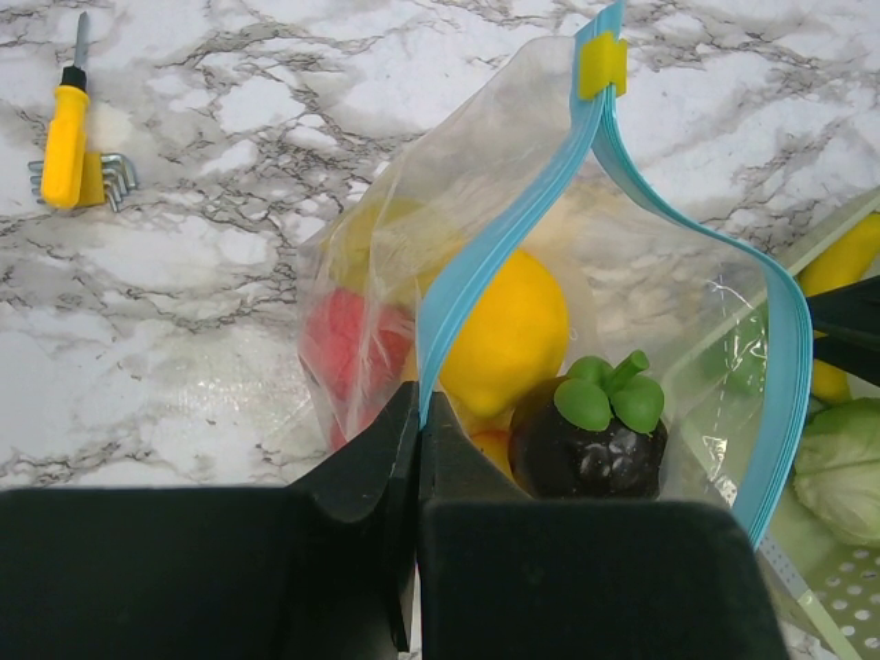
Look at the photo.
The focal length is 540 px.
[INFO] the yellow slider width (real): 1.1 cm
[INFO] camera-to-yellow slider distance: 13.0 cm
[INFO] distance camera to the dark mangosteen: 20.1 cm
